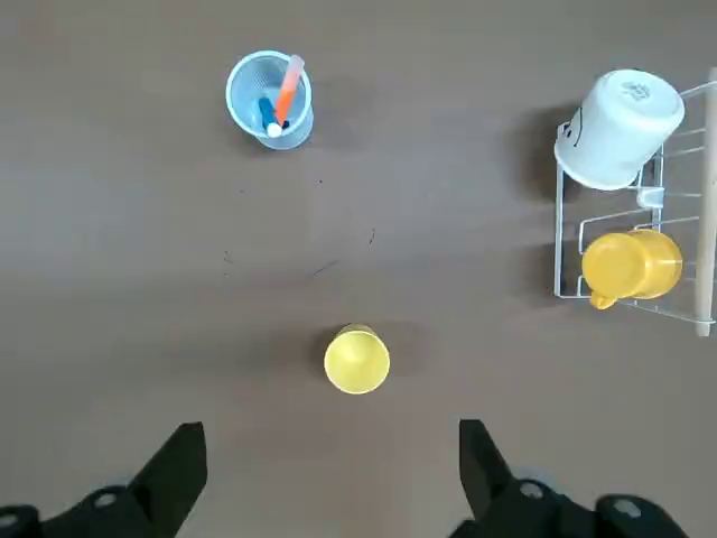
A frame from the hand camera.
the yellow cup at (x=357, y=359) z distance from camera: 534 millimetres
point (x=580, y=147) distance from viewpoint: 452 millimetres
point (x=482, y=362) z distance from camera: 591 millimetres
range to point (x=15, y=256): 568 millimetres
